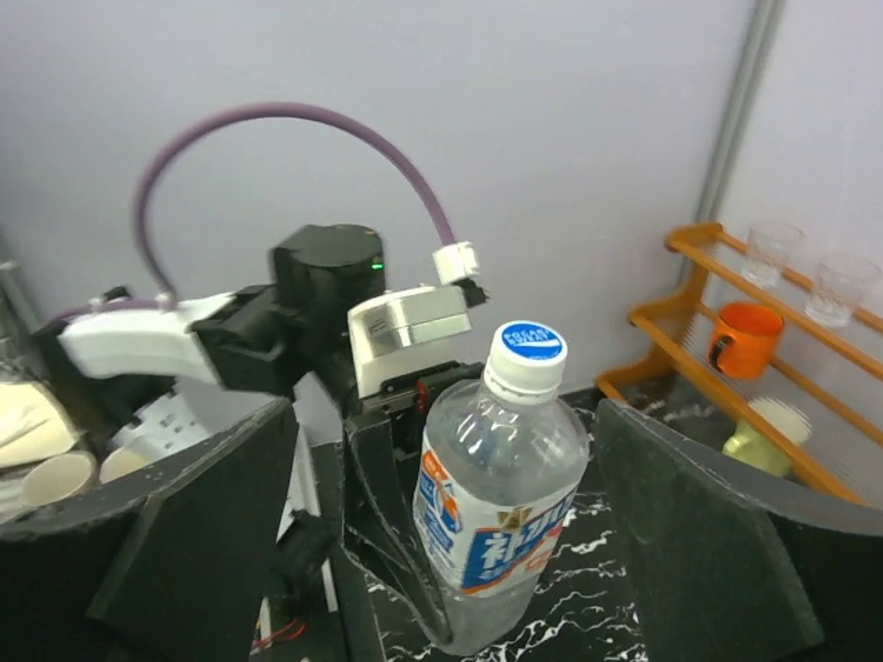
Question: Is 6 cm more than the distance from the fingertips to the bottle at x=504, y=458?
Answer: No.

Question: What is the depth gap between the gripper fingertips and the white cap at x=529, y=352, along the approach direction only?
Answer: In the gripper's forward direction, the gap from the tips to the white cap at x=529, y=352 measures 4.6 cm.

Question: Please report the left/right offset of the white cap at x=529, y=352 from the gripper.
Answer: The TCP must translate sideways to align with the white cap at x=529, y=352, by 3.3 cm to the right.

